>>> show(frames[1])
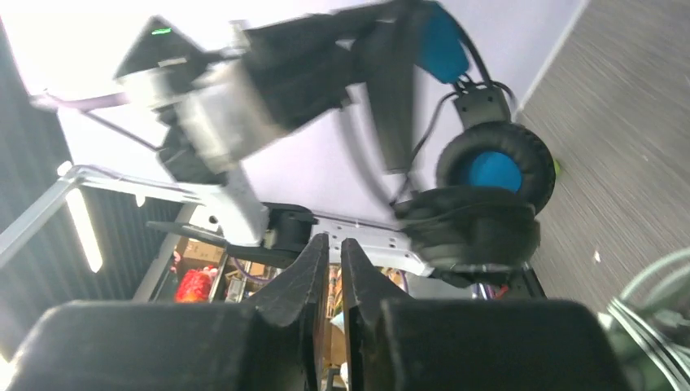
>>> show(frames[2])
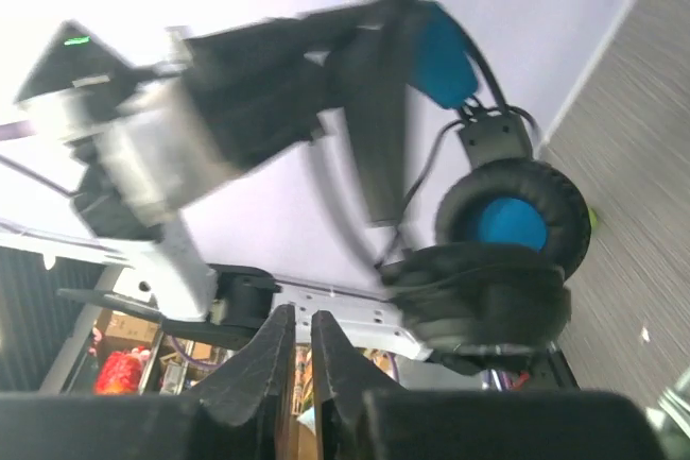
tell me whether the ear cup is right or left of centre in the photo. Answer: Right.
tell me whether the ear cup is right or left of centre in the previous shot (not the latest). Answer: Right.
